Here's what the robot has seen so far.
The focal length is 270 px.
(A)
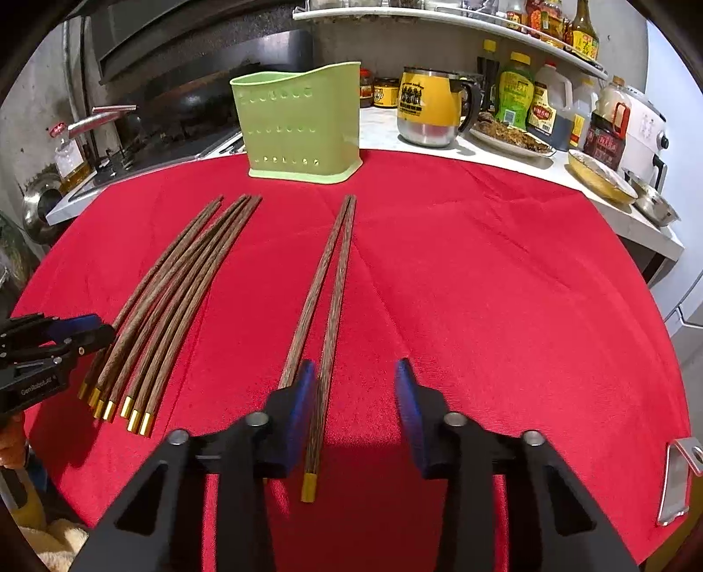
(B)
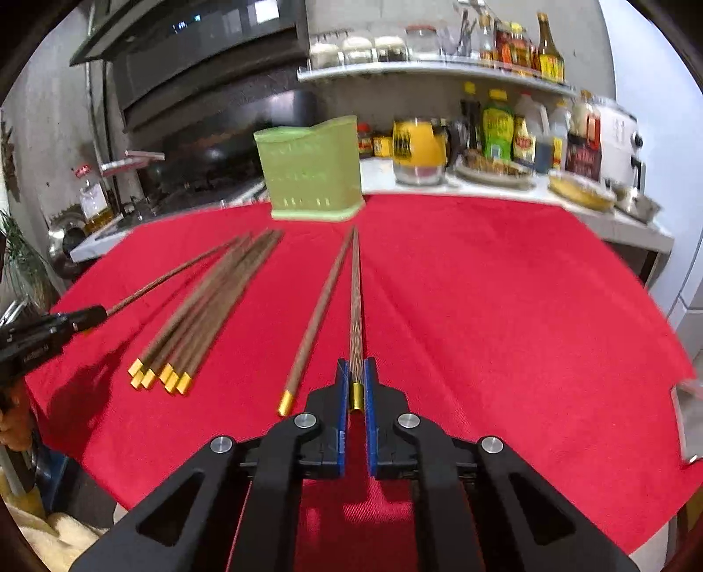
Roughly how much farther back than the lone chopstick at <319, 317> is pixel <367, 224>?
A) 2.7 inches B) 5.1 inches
B
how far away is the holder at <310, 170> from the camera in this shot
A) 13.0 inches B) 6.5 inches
A
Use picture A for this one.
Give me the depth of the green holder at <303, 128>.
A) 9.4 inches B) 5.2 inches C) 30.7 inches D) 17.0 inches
A
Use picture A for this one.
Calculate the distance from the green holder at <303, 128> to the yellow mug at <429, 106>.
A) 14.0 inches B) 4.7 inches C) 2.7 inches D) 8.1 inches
D
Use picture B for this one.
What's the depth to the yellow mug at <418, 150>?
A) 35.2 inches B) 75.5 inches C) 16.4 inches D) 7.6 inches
C
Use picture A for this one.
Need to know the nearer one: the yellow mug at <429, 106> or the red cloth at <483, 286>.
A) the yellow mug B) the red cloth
B
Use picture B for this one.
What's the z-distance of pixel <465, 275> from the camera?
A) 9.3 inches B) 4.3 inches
A
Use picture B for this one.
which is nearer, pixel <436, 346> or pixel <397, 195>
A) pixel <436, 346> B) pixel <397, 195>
A
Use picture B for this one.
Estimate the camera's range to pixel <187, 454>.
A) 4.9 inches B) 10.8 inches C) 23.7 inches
A
